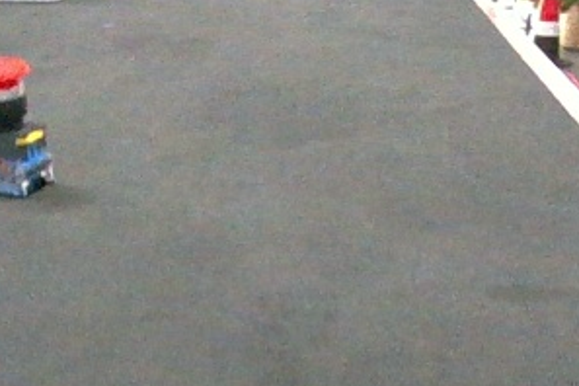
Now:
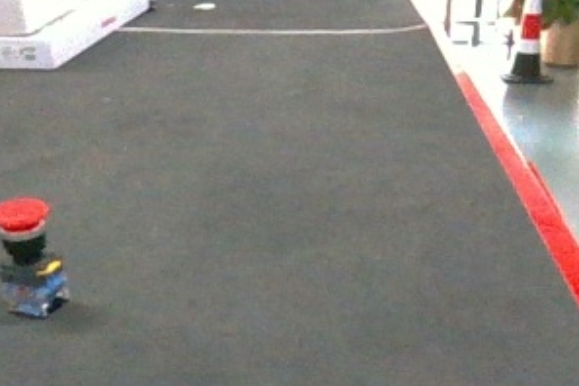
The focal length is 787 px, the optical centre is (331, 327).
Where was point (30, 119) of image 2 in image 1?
[26, 39]
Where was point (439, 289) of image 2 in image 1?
[475, 179]
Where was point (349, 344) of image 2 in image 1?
[374, 223]
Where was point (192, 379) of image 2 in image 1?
[190, 252]
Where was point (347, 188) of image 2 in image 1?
[368, 95]
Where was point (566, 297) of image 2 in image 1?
out of view
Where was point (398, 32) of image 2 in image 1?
out of view
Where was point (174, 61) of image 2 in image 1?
out of view
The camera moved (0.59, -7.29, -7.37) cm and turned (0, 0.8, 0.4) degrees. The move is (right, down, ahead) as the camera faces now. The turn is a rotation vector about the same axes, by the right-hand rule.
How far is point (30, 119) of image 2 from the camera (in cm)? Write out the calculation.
In image 1: (26, 39)
Lens distortion: small
Corrected for the turn = (26, 39) rotated by (0, -0.8, -0.4) degrees = (11, 40)
Parallax in y = 40 − 119 = -79 px
Pixels from centre = 40 − 327 = -287 px
Depth = (focal length × move down − pixels from centre × move ahead) / parallax = (787 × (-7.29) − (-287) × (-7.37)) / (-79) = (-5737.23 − 2115.19) / (-79) = -7852.42 / (-79) = 99.4 cm
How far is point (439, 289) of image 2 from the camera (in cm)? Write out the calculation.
In image 1: (475, 179)
Lens distortion: small
Corrected for the turn = (475, 179) rotated by (0, -0.8, -0.4) degrees = (463, 178)
Parallax in y = 178 − 289 = -111 px
Pixels from centre = 178 − 327 = -149 px
Depth = (focal length × move down − pixels from centre × move ahead) / parallax = (787 × (-7.29) − (-149) × (-7.37)) / (-111) = (-5737.23 − 1098.13) / (-111) = -6835.36 / (-111) = 61.6 cm
